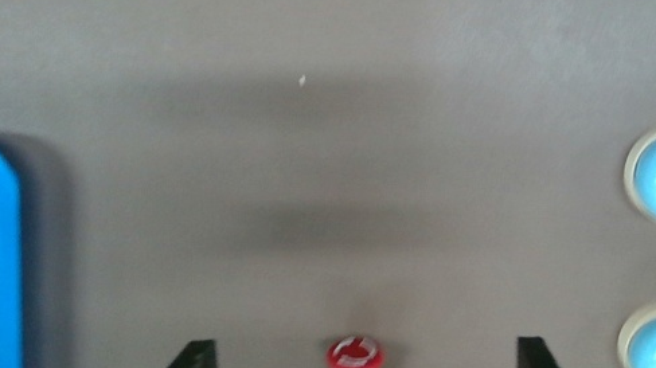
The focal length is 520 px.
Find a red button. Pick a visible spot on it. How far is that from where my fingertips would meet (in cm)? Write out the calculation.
Where the fingertips would meet: pixel (366, 348), depth ≈ 16.4 cm
Red button: pixel (354, 359), depth ≈ 34.5 cm
Ahead = object depth - fingertip depth = 34.5 - 16.4 = 18.1 cm
Right of the fingertips ≈ -2.0 cm
Down from the fingertips ≈ 7.3 cm
Distance = sqrt(ahead^2 + right^2 + down^2) = sqrt(18.1^2 + (-2.0)^2 + 7.3^2) = 19.6 cm
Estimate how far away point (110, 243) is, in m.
0.370
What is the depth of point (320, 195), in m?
0.353
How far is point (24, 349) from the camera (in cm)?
39.0
